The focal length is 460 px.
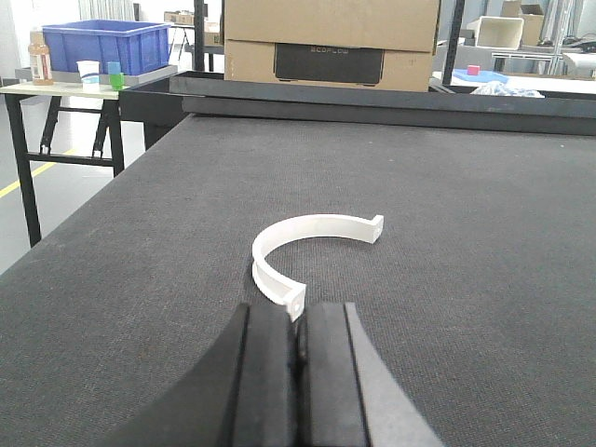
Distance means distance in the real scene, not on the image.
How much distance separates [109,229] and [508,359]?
0.403m

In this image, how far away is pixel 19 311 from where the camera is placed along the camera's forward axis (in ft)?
1.215

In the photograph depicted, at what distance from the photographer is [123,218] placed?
53.9 cm

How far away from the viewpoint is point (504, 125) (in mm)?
1044

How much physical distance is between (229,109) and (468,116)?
1.771 feet

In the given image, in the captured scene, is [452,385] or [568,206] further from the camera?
[568,206]

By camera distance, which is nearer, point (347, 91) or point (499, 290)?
point (499, 290)

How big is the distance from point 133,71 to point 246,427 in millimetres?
1731

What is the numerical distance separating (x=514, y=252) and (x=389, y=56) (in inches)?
25.94

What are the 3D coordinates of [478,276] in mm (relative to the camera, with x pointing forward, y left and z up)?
(439, -183, -71)

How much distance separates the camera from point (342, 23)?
1.007 metres

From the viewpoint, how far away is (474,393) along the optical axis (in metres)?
0.296

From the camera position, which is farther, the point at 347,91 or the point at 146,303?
the point at 347,91

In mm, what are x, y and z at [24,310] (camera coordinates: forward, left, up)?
(372, 206, -87)

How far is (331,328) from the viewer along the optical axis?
3.85 inches

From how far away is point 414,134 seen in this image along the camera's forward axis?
3.200 ft

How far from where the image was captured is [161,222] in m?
0.532
